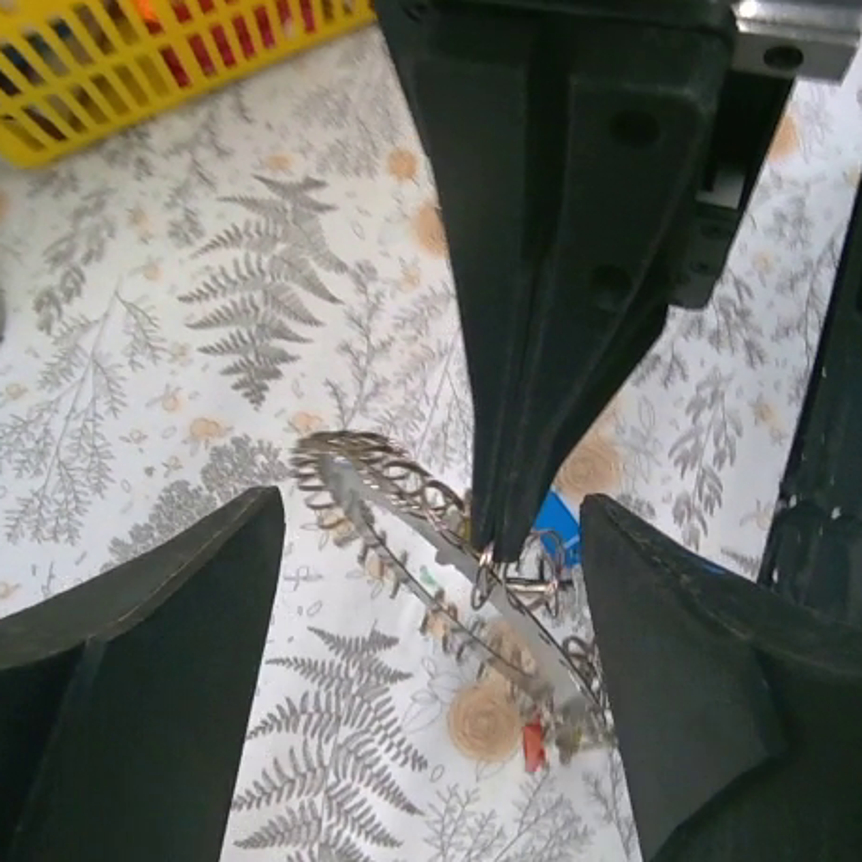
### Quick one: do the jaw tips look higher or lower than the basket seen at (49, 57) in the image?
Lower.

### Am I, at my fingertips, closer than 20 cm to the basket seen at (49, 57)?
No.

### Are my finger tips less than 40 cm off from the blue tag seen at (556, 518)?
Yes.

